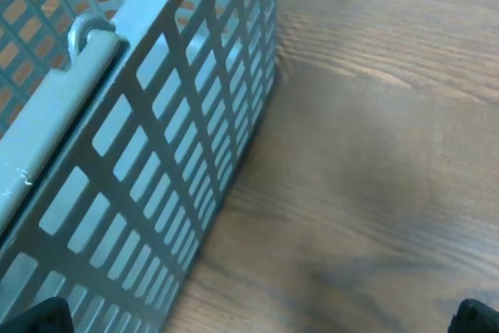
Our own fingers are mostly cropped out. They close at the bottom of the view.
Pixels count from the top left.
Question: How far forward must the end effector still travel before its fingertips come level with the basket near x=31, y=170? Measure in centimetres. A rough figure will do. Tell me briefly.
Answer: Roughly 3 centimetres ahead of the tips.

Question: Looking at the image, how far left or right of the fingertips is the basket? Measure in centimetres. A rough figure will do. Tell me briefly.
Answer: About 6 centimetres left, I think.

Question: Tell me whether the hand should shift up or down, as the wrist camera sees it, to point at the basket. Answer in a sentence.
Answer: It's up.

